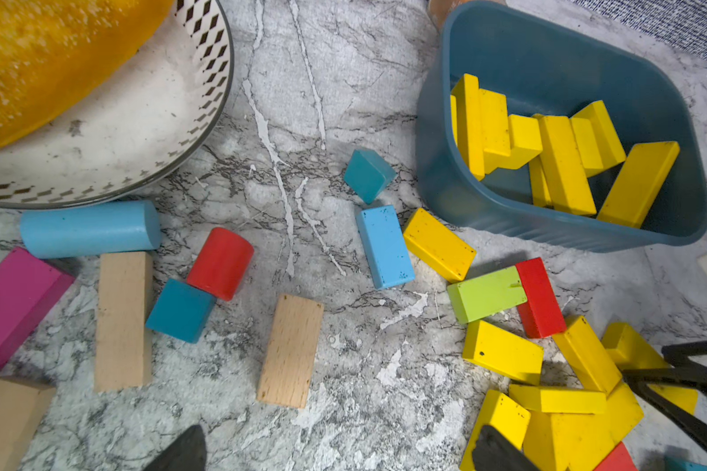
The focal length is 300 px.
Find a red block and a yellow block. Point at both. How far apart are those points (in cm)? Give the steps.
Red block: at (226, 253), depth ≈ 18.1 cm
Yellow block: at (434, 244), depth ≈ 23.0 cm
Offset in the image plane ≈ 14.3 cm
Depth offset = 23.0 - 18.1 = 4.9 cm
Distance = sqrt(offset in the image plane^2 + depth offset^2) = sqrt(14.3^2 + 4.9^2) = 15.1 cm
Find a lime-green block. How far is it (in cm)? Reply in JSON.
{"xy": [482, 295], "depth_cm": 23.0}
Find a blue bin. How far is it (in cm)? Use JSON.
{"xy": [532, 60], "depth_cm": 26.3}
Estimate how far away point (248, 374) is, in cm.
19.4
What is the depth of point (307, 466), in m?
0.191
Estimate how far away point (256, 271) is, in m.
0.208
